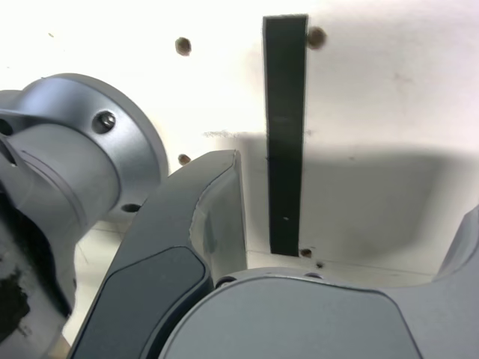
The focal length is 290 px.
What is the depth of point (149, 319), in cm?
6.2
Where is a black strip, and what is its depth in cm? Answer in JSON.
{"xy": [283, 31], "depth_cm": 13.3}
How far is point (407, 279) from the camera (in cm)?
19.4
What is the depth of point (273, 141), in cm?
16.3
